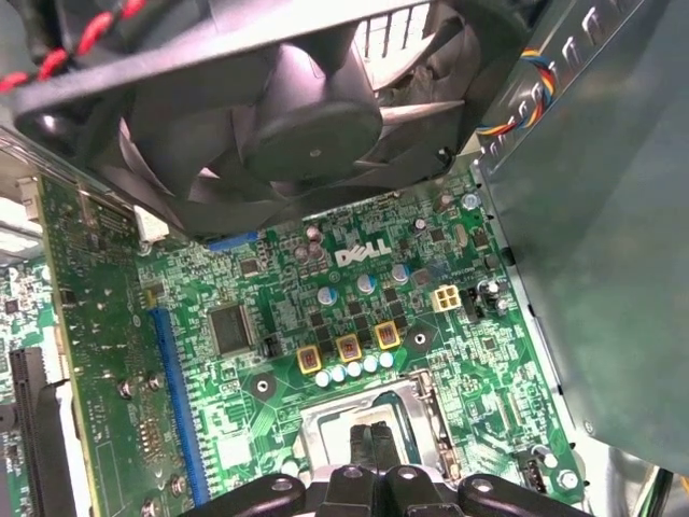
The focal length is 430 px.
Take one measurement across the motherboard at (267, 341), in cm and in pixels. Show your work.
Real size ≈ 18.6 cm
Edges: (64, 348), (527, 333)
Apparent size = √((527 − 64)² + (348 − 333)²) = 463 px
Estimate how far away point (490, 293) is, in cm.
19.5
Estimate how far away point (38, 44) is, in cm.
6.9
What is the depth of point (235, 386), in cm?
19.6
